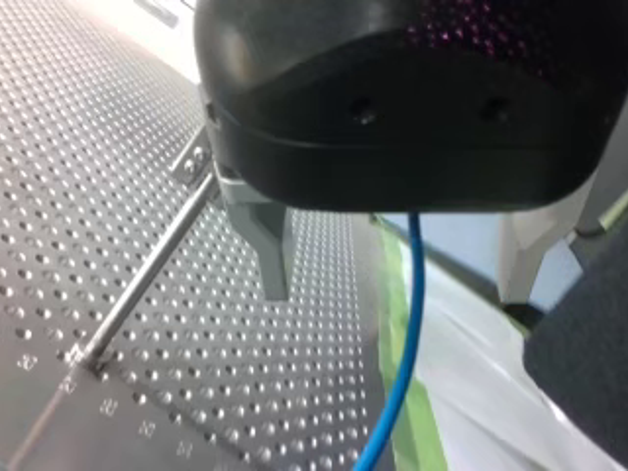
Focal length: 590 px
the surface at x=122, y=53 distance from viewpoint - 30.4 in
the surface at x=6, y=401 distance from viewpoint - 9.7 in
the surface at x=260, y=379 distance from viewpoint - 14.4 in
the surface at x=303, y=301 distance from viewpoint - 19.6 in
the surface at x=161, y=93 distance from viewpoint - 29.1 in
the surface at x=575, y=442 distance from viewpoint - 27.9 in
